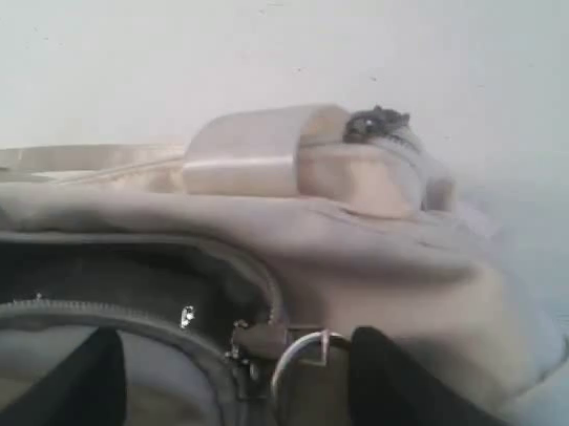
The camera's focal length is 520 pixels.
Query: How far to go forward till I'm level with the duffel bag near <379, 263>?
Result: 1.2 cm
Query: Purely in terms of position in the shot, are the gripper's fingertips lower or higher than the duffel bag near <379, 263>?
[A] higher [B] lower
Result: B
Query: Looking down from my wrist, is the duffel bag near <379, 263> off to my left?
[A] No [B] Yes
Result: A
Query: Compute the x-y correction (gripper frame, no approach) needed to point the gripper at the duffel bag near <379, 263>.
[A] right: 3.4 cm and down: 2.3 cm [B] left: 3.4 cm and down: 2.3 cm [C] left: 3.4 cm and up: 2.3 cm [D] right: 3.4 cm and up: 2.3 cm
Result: D
